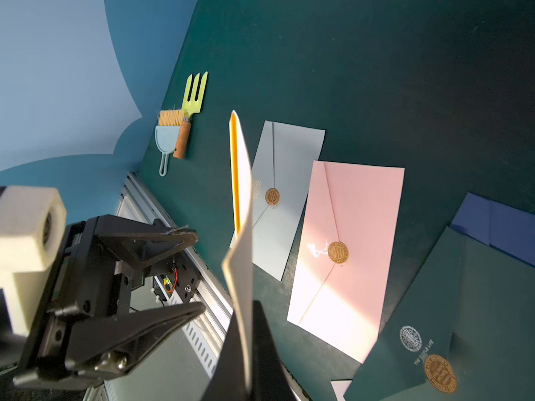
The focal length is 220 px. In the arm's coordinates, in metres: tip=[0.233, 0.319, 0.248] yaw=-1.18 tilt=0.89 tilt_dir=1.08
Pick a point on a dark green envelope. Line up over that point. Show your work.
Dark green envelope: at (479, 305)
Spot straight below the gripper: (361, 261)
Offset right in the image ≈ 0.099 m
Offset up in the image ≈ -0.031 m
Image right, in the arm's axes = (cos(yaw), sin(yaw)) = (cos(-1.18), sin(-1.18)) = (0.381, -0.925)
Image up, in the arm's axes = (-sin(yaw), cos(yaw)) = (0.925, 0.381)
Move = offset right × image right + offset up × image up = 0.099 × (0.381, -0.925) + (-0.031) × (0.925, 0.381) = (0.009, -0.103) m
Goal = tip + move = (0.233, 0.319) + (0.009, -0.103) = (0.242, 0.216) m
Distance to move = √(0.009² + (-0.103)²) = 0.103 m
Lined up before moving (within 0.02 m)? 0.103 ≥ 0.02, so no
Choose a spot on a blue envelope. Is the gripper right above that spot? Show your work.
Blue envelope: at (506, 226)
Spot straight below the gripper: (361, 261)
Offset right in the image ≈ 0.125 m
Offset up in the image ≈ 0.038 m
Image right, in the arm's axes = (cos(yaw), sin(yaw)) = (cos(-1.18), sin(-1.18)) = (0.381, -0.925)
Image up, in the arm's axes = (-sin(yaw), cos(yaw)) = (0.925, 0.381)
Move = offset right × image right + offset up × image up = 0.125 × (0.381, -0.925) + 0.038 × (0.925, 0.381) = (0.083, -0.101) m
Goal = tip + move = (0.233, 0.319) + (0.083, -0.101) = (0.316, 0.218) m
Distance to move = √(0.083² + (-0.101)²) = 0.131 m
Lined up (within 0.02 m)? 0.131 ≥ 0.02, so no
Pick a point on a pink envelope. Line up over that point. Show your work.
Pink envelope: at (355, 192)
Spot straight below the gripper: (361, 261)
Offset right in the image ≈ 0.000 m
Offset up in the image ≈ 0.080 m
Image right, in the arm's axes = (cos(yaw), sin(yaw)) = (cos(-1.18), sin(-1.18)) = (0.381, -0.925)
Image up, in the arm's axes = (-sin(yaw), cos(yaw)) = (0.925, 0.381)
Move = offset right × image right + offset up × image up = 0.000 × (0.381, -0.925) + 0.080 × (0.925, 0.381) = (0.074, 0.030) m
Goal = tip + move = (0.233, 0.319) + (0.074, 0.030) = (0.307, 0.349) m
Distance to move = √(0.074² + 0.030²) = 0.080 m
Lined up before moving (within 0.02 m)? 0.080 ≥ 0.02, so no
